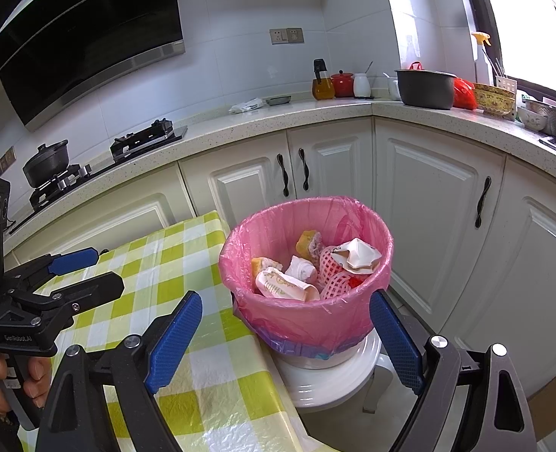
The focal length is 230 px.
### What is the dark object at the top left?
It looks like a black range hood mounted on the wall.

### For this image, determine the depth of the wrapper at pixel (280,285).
Around 33.7 centimeters.

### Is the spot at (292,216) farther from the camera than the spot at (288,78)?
No.

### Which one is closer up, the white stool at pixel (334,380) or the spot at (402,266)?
The white stool at pixel (334,380).

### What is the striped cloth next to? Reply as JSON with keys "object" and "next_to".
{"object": "striped cloth", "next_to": "pink tub"}

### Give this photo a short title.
Robot grippers in a kitchen

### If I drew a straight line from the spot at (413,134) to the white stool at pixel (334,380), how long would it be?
Around 61.4 centimeters.

